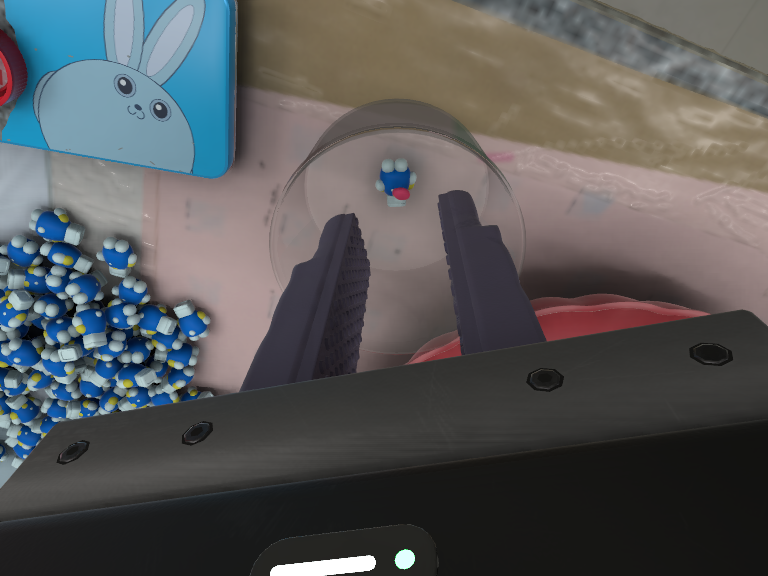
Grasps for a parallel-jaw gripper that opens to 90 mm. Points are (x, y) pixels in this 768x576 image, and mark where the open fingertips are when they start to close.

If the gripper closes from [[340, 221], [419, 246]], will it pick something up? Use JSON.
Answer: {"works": false, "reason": "misses"}

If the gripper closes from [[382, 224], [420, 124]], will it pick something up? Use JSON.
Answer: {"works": true}

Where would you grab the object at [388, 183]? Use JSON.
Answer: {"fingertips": [[352, 157], [434, 191]]}

